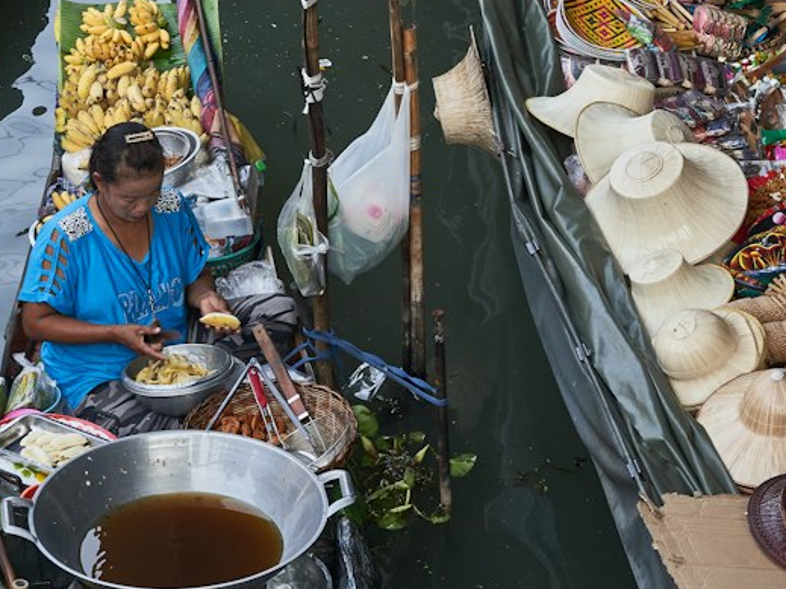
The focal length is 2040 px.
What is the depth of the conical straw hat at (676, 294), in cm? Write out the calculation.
Edge pixels: (638, 315), (731, 273)
Physical span ≈ 29.0 cm
Span in the image = √((731 - 638)² + (315 - 273)²) = 102 px
Distance = focal length · physical span / span in the image = 2040 · 29.0 / 102 = 580.0 cm
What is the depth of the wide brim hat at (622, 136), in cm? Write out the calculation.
Edge pixels: (580, 164), (679, 119)
Physical span ≈ 33.6 cm
Span in the image = √((679 - 580)² + (164 - 119)²) = 109 px
Distance = focal length · physical span / span in the image = 2040 · 33.6 / 109 = 628.8 cm
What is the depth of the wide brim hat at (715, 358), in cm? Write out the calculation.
Edge pixels: (666, 376), (757, 320)
Physical span ≈ 29.4 cm
Span in the image = √((757 - 666)² + (376 - 320)²) = 107 px
Distance = focal length · physical span / span in the image = 2040 · 29.4 / 107 = 560.5 cm
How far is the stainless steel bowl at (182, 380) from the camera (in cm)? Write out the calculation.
Edge pixels: (142, 406), (227, 344)
Physical span ≈ 29.0 cm
Span in the image = √((227 - 142)² + (406 - 344)²) = 105 px
Distance = focal length · physical span / span in the image = 2040 · 29.0 / 105 = 563.4 cm
